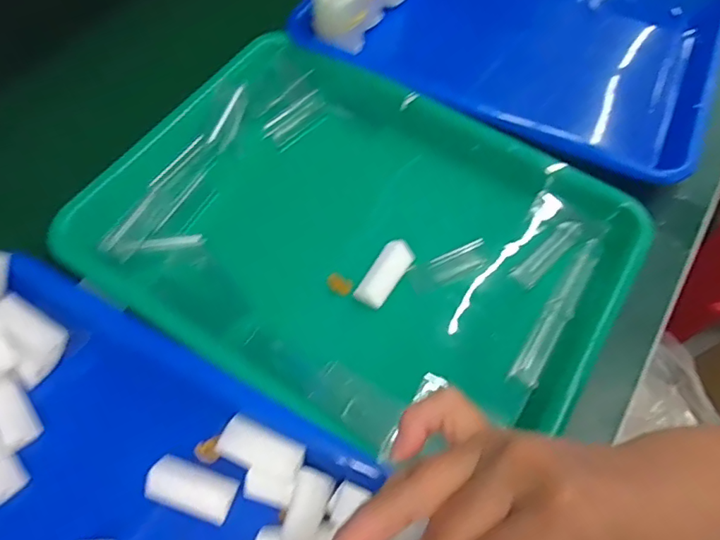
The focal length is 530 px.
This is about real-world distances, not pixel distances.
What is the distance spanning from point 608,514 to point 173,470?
22.1 centimetres

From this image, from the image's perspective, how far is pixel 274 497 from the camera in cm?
27.9

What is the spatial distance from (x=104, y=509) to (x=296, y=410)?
0.374ft

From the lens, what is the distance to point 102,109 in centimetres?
66.6

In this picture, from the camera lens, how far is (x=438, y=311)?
0.350 meters

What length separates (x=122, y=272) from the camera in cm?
34.1

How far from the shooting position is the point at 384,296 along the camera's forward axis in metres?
0.348

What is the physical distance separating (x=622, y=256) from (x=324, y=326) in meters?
0.204

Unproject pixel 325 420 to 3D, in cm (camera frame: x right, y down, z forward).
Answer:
(-1.9, 8.3, 29.4)

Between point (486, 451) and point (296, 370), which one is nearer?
point (486, 451)

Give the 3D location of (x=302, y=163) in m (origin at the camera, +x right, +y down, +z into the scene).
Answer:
(-0.044, -0.081, 0.409)

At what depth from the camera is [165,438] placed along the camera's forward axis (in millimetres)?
299

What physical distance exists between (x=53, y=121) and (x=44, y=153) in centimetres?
4.2

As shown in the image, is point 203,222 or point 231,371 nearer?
point 231,371

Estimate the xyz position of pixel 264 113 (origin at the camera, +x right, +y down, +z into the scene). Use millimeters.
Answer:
(-74, -121, 413)

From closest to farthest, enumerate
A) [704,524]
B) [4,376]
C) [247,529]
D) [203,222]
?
[704,524] → [247,529] → [4,376] → [203,222]

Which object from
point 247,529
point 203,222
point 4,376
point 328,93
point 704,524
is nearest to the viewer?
point 704,524

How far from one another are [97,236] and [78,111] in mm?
393

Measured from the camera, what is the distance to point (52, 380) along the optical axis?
0.318m

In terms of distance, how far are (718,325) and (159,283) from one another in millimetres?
1103

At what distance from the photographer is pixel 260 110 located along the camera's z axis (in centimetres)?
41.3

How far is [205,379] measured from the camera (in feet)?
0.990
